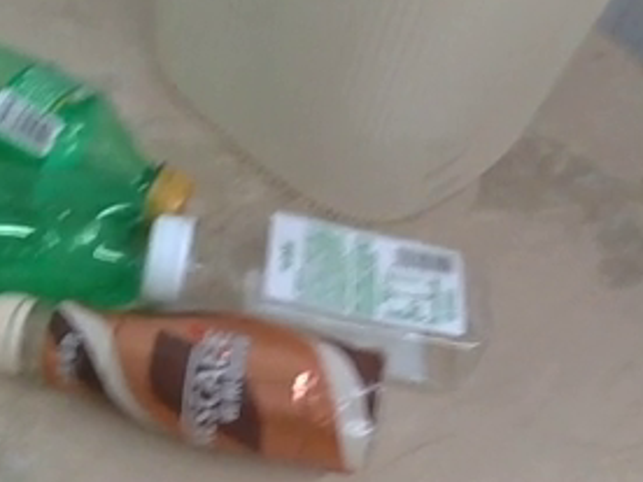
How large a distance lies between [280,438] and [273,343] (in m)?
0.037

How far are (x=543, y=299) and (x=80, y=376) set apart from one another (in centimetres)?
25.9

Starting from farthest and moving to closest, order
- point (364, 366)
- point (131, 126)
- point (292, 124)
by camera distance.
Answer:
point (131, 126) → point (292, 124) → point (364, 366)

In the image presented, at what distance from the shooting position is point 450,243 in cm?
50.8

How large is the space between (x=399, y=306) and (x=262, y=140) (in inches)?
5.17

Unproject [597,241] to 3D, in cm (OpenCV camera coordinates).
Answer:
(16.4, 0.1, 54.2)

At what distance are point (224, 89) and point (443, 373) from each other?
0.614 ft

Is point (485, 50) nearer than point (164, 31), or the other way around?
point (485, 50)

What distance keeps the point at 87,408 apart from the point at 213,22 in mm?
204

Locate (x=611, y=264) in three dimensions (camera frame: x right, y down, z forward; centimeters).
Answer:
(17.0, 1.4, 53.2)

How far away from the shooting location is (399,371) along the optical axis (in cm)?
43.0

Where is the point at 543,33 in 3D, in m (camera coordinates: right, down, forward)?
(0.104, -0.095, 0.438)

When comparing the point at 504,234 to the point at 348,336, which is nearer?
the point at 348,336

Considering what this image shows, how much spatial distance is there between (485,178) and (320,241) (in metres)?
0.168

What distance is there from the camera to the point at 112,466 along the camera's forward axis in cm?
36.5

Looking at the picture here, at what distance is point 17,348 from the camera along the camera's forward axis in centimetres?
36.1

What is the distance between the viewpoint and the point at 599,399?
0.459m

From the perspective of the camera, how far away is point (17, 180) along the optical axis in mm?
382

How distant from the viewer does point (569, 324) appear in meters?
0.489

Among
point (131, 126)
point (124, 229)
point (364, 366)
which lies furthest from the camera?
point (131, 126)

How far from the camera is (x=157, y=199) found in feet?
1.424

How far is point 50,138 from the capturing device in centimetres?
41.2
